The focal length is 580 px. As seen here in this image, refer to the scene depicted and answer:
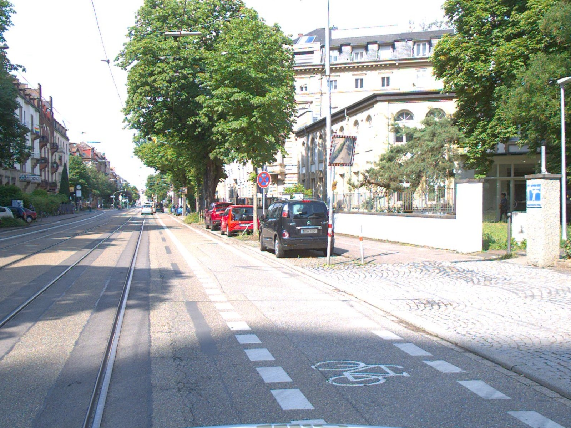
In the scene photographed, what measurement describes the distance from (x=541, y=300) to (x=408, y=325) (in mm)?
2936

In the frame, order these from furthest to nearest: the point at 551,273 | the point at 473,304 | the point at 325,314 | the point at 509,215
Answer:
1. the point at 509,215
2. the point at 551,273
3. the point at 473,304
4. the point at 325,314

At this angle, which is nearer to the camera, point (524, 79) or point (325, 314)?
point (325, 314)

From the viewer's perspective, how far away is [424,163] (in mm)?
30099

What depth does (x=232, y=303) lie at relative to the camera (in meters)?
9.22

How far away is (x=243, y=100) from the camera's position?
2305 cm

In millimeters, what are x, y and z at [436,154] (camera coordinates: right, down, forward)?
(7741, -2885, 29697)

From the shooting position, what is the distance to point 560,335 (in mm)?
7342

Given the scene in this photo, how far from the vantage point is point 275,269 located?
574 inches

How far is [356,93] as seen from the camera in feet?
213

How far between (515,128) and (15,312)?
24.1 meters

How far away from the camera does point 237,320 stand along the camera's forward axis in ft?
26.0

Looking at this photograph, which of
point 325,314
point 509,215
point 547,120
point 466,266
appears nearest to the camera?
point 325,314

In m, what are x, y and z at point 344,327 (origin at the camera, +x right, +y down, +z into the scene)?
(0.80, 1.45, 7.74)

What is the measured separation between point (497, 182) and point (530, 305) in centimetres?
2634

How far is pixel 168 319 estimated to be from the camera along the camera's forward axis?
26.1 ft

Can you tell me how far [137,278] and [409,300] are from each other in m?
5.73

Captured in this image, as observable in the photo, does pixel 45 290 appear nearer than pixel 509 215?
Yes

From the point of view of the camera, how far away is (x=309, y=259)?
658 inches

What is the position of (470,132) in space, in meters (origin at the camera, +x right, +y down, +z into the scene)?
(9.99, -4.18, 31.30)

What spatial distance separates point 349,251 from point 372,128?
21538mm

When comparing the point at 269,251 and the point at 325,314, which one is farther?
the point at 269,251

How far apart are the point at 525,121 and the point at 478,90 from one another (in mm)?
3741
